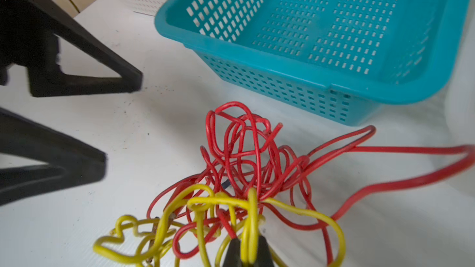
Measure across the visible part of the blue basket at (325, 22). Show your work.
Physical size: about 24.7 cm
Edge pixels: (157, 29), (461, 29)
Size in the image = 461 - 157 = 304 px
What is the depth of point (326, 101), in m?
0.203
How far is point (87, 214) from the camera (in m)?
0.261
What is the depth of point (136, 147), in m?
0.292
